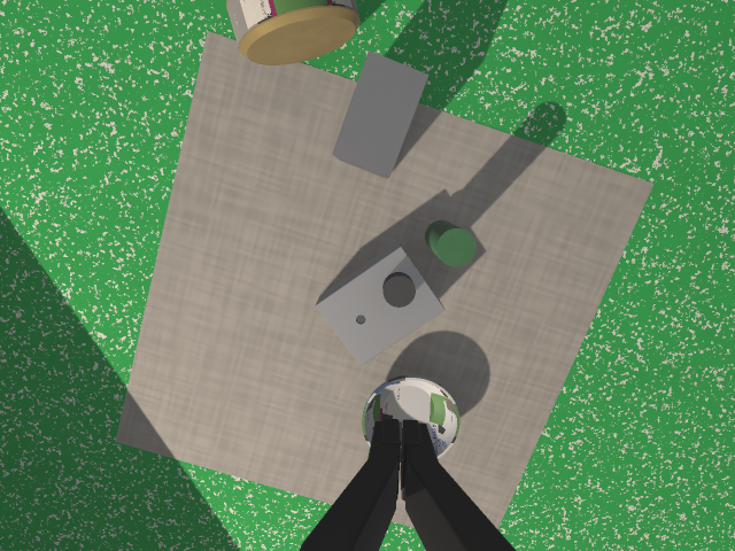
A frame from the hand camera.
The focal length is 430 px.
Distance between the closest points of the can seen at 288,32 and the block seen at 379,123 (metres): 0.023 metres
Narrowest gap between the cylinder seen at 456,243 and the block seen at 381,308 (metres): 0.018 metres
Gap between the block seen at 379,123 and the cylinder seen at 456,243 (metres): 0.053 metres
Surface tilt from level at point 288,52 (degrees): 90 degrees
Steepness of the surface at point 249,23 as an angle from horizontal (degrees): 37 degrees
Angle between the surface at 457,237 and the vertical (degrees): 90 degrees
